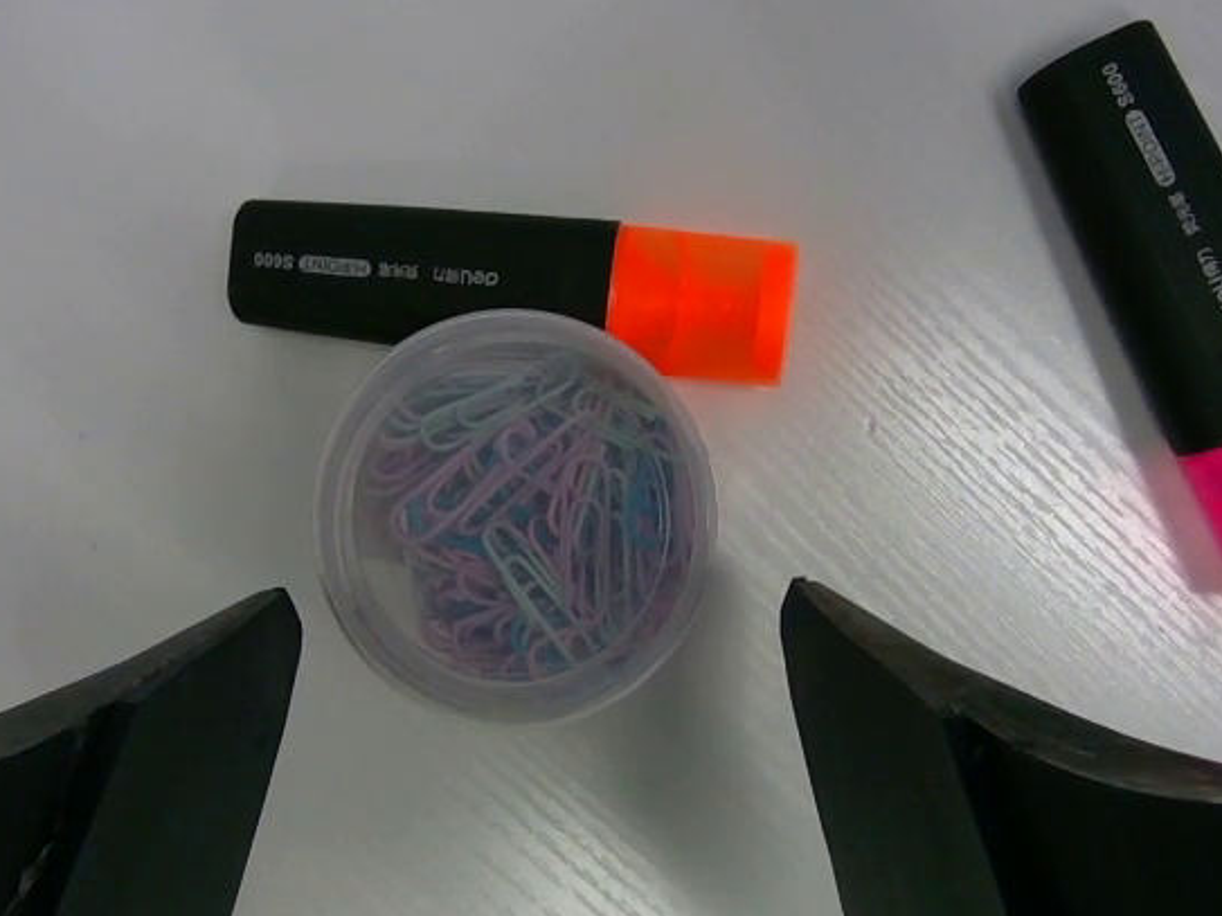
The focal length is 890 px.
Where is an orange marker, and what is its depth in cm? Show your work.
Location: (696, 302)
Edge pixels: (233, 252), (788, 315)
Apparent span = sqrt((788 - 233)**2 + (315 - 252)**2) = 559 px
Physical span ~ 10.3 cm
Depth = focal length * physical span / apparent span = 890 * 10.3 / 559 = 16.4 cm
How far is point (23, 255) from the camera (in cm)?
18.0
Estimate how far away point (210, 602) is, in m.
0.182
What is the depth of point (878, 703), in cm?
10.4
